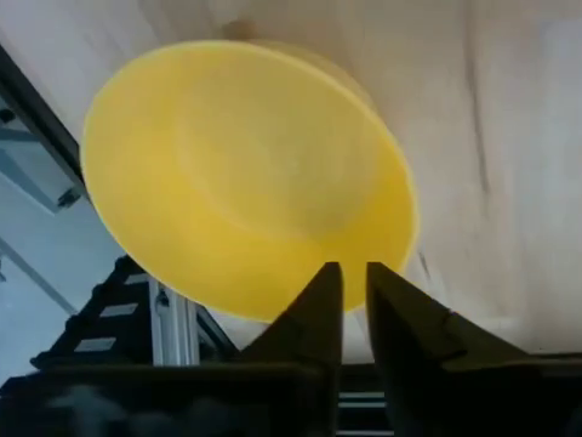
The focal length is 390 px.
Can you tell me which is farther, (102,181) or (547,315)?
(547,315)

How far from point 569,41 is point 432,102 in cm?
4.7

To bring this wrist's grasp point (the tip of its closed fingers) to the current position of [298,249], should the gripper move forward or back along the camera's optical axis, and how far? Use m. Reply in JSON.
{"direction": "forward", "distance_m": 0.075}

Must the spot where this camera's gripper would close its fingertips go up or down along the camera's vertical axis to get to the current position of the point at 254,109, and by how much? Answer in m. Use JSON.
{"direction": "up", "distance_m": 0.060}

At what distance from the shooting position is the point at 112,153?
147mm

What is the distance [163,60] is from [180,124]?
0.151 feet

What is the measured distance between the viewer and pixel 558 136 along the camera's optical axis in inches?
5.51

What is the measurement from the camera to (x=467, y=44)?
12.9cm

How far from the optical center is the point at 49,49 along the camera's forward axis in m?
0.171

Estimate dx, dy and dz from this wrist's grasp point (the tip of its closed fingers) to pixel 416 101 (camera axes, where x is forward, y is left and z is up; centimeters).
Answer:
(3.8, -2.8, 6.2)

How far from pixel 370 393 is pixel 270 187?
0.533 feet

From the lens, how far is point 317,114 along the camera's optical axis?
15.1 cm

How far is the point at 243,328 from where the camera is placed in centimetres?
26.6

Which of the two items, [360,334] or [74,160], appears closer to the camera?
[74,160]

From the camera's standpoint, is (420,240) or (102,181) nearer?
(102,181)

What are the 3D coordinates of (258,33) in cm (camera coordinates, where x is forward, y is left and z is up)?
(14.5, 1.1, 6.7)

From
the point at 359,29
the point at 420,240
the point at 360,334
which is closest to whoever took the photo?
the point at 359,29

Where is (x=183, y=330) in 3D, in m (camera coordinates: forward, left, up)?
(0.238, 0.062, -0.066)

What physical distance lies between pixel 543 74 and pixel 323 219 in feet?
0.331

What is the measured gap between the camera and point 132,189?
16.2cm

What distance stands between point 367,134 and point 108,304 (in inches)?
13.87

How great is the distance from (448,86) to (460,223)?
0.217 feet

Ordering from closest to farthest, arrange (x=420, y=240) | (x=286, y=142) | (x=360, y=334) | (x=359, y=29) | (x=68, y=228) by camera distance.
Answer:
(x=359, y=29) → (x=286, y=142) → (x=420, y=240) → (x=360, y=334) → (x=68, y=228)

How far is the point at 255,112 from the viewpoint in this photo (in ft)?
0.508

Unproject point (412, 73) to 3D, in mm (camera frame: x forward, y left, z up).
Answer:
(139, -44, 53)

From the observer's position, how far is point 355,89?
148 millimetres

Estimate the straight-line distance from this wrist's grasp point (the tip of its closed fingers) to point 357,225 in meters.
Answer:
0.062
